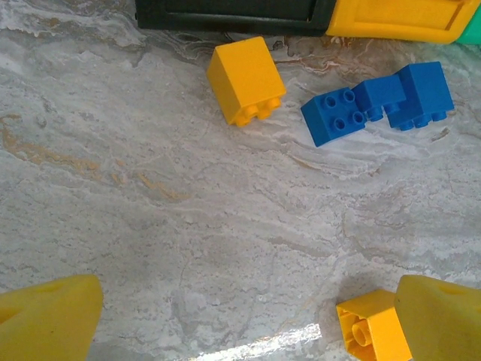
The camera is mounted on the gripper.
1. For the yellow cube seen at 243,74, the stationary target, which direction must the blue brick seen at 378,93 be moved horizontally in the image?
left
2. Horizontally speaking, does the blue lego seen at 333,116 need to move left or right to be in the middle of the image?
left
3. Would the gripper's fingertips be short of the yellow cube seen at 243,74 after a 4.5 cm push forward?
yes
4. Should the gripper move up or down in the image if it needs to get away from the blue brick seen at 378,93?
down
